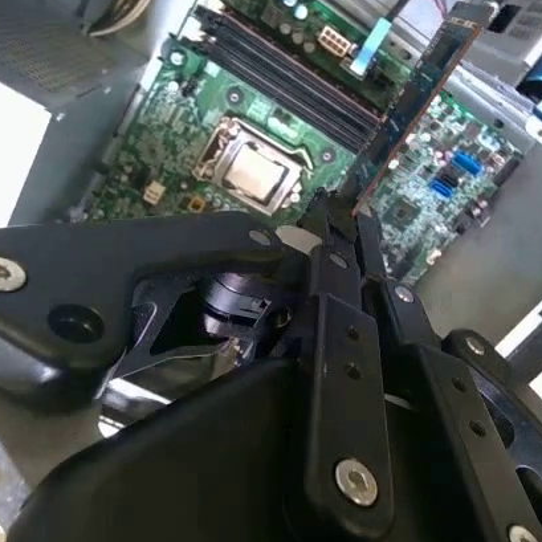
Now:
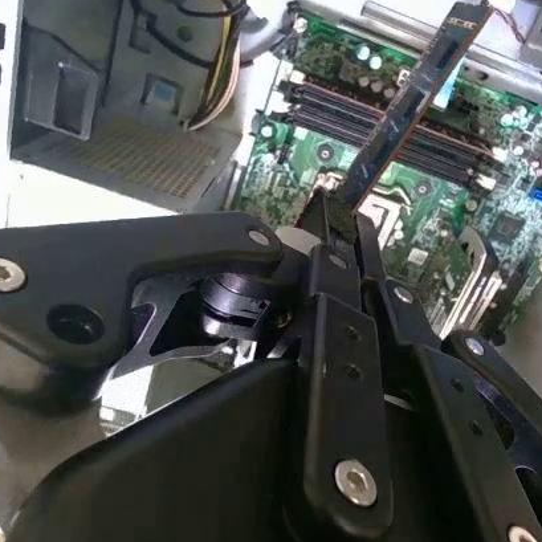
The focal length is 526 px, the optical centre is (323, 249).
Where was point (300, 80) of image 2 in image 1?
[217, 8]
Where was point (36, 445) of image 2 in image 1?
on the gripper
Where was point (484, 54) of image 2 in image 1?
[411, 34]
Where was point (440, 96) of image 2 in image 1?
[359, 62]
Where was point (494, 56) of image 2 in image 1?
[420, 37]
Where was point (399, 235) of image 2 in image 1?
[295, 198]
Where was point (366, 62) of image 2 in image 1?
[291, 10]
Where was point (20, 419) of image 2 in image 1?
on the gripper
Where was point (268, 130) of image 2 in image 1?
[178, 58]
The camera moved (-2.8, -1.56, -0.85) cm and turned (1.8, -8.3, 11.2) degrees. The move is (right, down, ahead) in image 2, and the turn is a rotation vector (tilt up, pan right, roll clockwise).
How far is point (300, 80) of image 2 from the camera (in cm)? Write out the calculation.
Match in image 1: (217, 8)
Lens distortion: small
Corrected for the turn = (217, 8) rotated by (-1.8, 8.3, -11.2) degrees = (254, 50)
Disparity in x = 254 - 300 = -46 px
Pixels from centre = 254 - 323 = -69 px
Depth = (focal length · move right - pixels from centre · move ahead) / disparity = (526 · (-2.8) - (-69) · (-0.85)) / (-46) = (-1472.8 - 58.65) / (-46) = -1531.45 / (-46) = 33.3 cm
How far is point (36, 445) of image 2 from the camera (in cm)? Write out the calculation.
Match in image 1: it moves with the camera, so can't triangulate
Estimated depth ≈ 6.1 cm
